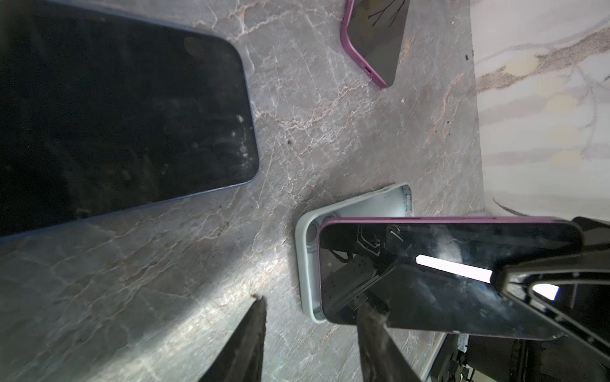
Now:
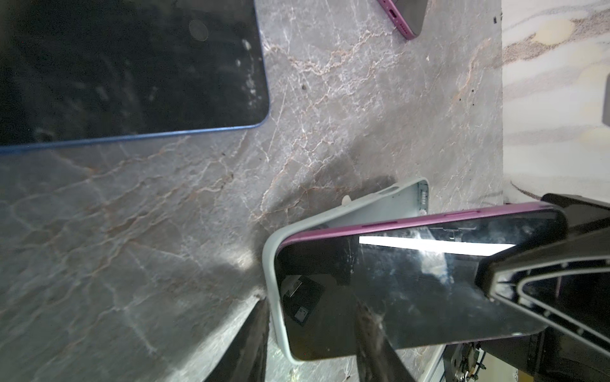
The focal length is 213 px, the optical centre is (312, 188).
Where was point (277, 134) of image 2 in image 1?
[266, 184]
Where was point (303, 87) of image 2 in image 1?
[289, 142]
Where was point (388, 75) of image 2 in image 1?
[365, 121]
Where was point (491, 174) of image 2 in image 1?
[471, 195]
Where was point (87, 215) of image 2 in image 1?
[109, 269]
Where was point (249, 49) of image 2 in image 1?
[242, 121]
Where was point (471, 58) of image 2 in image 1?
[445, 94]
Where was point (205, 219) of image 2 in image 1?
[204, 263]
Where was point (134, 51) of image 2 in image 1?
[151, 138]
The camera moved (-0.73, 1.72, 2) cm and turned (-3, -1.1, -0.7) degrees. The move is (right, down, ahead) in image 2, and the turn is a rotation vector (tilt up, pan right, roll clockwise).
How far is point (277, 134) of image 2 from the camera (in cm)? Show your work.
Match in image 1: (266, 184)
Lens distortion: small
Corrected for the turn = (266, 184) rotated by (3, 1.1, 0.7) degrees = (270, 172)
Parallax in y = 172 − 134 = 38 px
Pixels from centre = 172 − 188 = -16 px
Depth = (focal length × move down − pixels from centre × move ahead) ÷ parallax = (213 × 1.72 − (-16) × 2) ÷ 38 = (366.36 − (-32)) ÷ 38 = 398.36 ÷ 38 = 10.5 cm
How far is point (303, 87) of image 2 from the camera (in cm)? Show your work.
Match in image 1: (289, 142)
Lens distortion: small, but non-square pixels can throw off triangulation
Depth ≈ 12.1 cm
